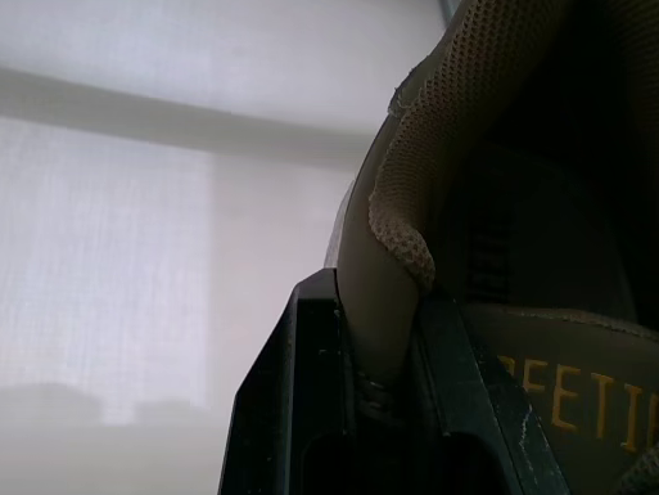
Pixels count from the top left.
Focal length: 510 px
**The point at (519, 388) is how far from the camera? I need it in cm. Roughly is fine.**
The point at (519, 388) sits about 7cm away.

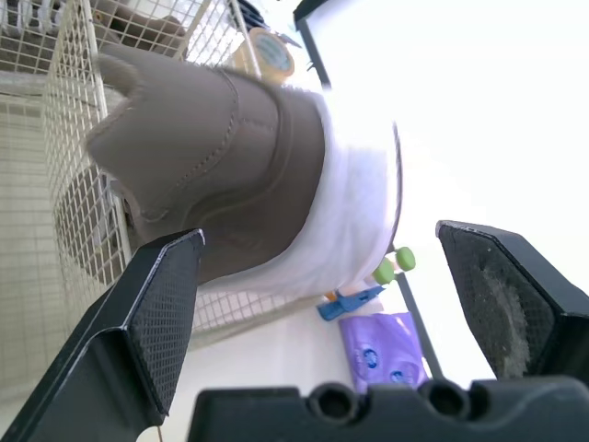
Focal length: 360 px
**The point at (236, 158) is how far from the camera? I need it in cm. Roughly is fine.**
The point at (236, 158) sits about 10cm away.

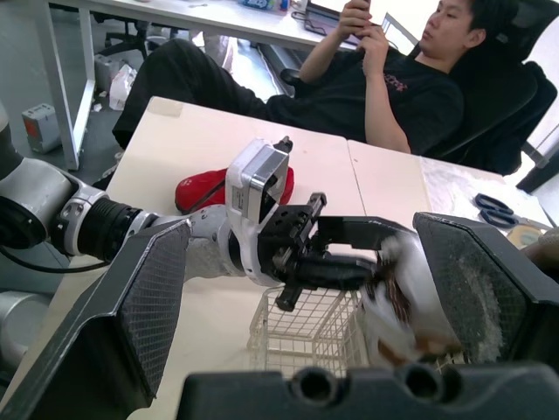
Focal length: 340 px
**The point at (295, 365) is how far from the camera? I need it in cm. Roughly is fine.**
The point at (295, 365) sits about 36cm away.

